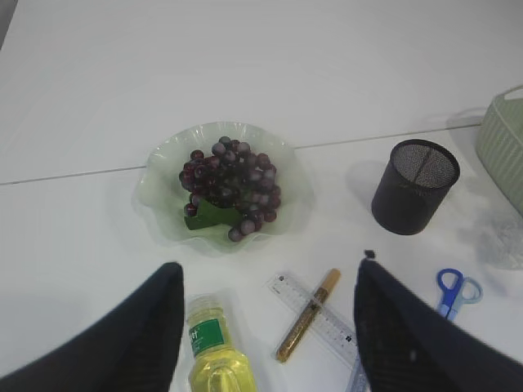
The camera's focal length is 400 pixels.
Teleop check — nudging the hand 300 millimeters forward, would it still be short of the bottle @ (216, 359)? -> no
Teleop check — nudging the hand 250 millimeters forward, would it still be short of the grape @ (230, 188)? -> yes
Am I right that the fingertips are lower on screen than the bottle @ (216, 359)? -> no
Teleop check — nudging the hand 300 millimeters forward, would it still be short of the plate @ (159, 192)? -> yes
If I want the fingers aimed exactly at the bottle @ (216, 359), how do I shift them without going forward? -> 47 millimeters to the left / 227 millimeters down
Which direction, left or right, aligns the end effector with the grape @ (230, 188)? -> left
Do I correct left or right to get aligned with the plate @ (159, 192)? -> left
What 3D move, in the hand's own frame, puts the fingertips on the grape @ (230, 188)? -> 47 millimeters to the left / 123 millimeters down / 387 millimeters forward
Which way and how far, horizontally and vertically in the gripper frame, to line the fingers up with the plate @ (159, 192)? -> 141 millimeters to the left / 131 millimeters down
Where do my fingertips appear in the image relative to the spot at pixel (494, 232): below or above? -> below
